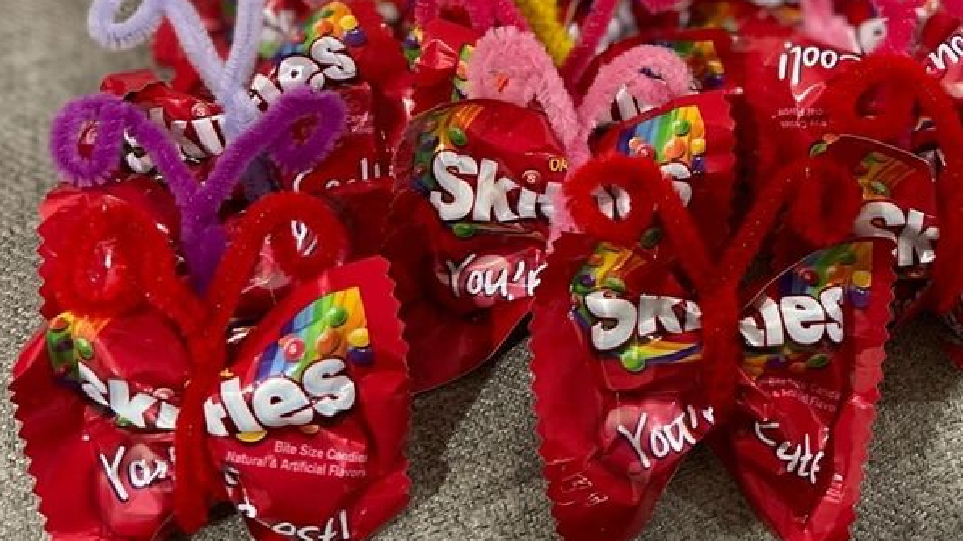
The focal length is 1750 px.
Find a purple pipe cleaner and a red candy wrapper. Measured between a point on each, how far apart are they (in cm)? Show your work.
Purple pipe cleaner: pixel (196, 201), depth ≈ 39.0 cm
Red candy wrapper: pixel (669, 380), depth ≈ 38.3 cm
Offset across the image ≈ 11.2 cm
Depth offset = 39.0 - 38.3 = 0.7 cm
Total distance = √(offset across the image² + depth offset²) = √(11.2² + 0.7²) = 11.2 cm
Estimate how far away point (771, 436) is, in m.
0.385
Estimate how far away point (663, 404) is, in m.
0.382
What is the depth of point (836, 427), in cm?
38.4
